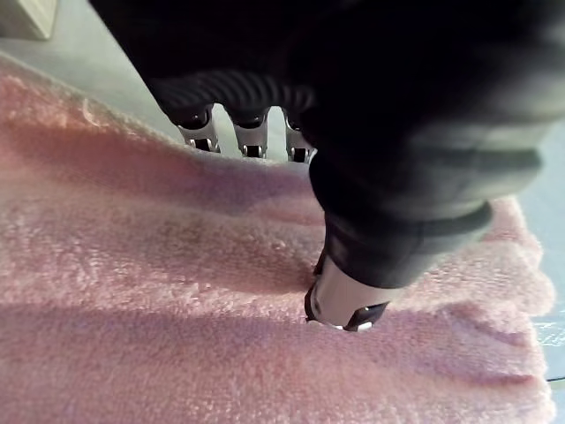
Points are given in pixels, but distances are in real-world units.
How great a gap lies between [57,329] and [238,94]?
0.347 ft

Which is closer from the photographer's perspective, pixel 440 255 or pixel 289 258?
pixel 440 255

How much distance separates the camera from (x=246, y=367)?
98 millimetres

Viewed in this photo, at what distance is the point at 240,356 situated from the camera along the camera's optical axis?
0.098 meters

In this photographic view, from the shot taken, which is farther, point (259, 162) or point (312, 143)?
point (259, 162)

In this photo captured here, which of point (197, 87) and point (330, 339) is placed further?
point (330, 339)

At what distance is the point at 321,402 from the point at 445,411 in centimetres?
5.3

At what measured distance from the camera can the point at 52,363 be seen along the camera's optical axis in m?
0.099

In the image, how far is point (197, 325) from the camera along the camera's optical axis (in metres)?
0.097

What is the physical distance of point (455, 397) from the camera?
0.360 feet

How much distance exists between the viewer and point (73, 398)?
0.098 meters

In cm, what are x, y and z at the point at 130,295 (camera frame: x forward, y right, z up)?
(9.5, -5.7, -2.7)

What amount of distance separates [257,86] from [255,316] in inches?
3.08

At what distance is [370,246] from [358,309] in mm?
25

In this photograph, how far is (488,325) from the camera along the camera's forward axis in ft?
0.392

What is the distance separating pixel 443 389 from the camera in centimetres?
11.1

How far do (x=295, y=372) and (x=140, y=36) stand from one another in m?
0.113

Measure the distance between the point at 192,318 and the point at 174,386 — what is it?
24 mm

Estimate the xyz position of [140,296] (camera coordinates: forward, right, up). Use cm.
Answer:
(9.5, -5.3, -2.7)

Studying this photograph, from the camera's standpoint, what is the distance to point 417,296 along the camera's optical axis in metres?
0.116

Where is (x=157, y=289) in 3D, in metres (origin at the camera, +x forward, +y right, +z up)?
(0.095, -0.047, -0.024)
